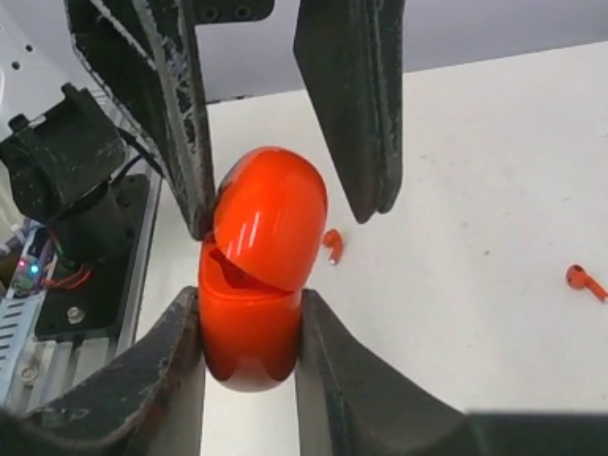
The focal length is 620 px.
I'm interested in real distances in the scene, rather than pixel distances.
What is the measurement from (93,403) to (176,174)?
6.2 centimetres

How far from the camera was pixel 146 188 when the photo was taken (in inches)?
23.04

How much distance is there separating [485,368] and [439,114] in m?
0.301

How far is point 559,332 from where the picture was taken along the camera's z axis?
41.6 centimetres

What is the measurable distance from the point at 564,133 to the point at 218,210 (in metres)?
0.525

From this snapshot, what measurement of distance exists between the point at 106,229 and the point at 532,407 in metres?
0.344

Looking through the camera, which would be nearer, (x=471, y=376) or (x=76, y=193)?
(x=471, y=376)

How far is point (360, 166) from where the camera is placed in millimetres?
142

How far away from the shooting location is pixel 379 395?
3.32 inches

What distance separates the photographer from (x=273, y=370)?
124 millimetres

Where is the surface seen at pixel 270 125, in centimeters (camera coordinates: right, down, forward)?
(-3.6, -10.9, 65.3)

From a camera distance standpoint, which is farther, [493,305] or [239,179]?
[493,305]

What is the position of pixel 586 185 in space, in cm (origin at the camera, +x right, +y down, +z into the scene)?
(23.0, -3.5, 51.9)

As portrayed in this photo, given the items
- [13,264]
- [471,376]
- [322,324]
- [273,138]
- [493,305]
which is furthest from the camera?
[273,138]

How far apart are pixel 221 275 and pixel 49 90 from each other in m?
0.367

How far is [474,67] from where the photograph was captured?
0.683 metres

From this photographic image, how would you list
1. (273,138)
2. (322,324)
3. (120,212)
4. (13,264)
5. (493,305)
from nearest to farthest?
(322,324), (493,305), (120,212), (13,264), (273,138)

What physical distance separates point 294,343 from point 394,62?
64 millimetres

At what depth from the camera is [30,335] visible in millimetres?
479

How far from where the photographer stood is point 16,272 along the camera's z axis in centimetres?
53.6

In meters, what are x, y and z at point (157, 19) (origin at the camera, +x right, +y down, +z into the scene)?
(-0.029, -0.041, 0.118)

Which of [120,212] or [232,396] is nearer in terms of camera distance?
[232,396]

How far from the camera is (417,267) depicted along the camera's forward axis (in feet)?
1.558
